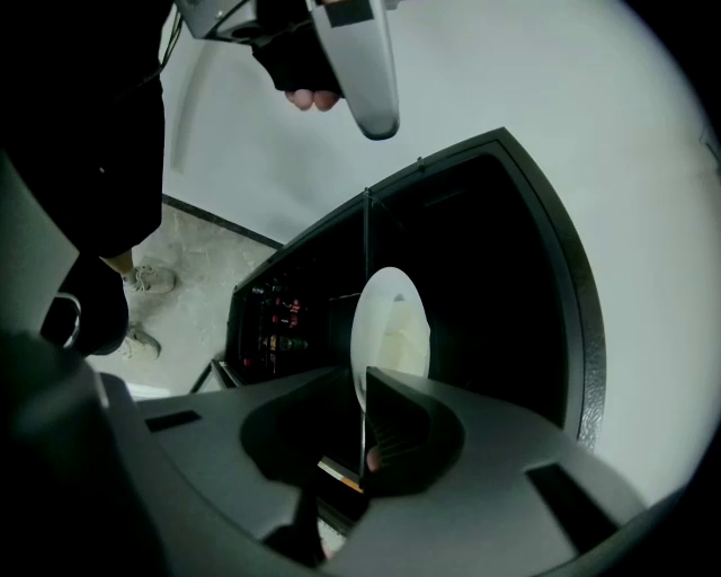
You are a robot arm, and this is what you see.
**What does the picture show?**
A fisheye view past grey gripper jaws shows a pale round object against a dark compartment, with a person in dark clothes nearby.

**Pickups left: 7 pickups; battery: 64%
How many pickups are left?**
There are 7 pickups left.

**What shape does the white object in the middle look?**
It looks oval from this angle.

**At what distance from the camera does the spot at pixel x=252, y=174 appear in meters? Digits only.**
0.469

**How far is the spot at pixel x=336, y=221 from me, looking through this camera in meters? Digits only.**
0.250

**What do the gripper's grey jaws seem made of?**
Hard plastic, by the look of it

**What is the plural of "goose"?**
Geese

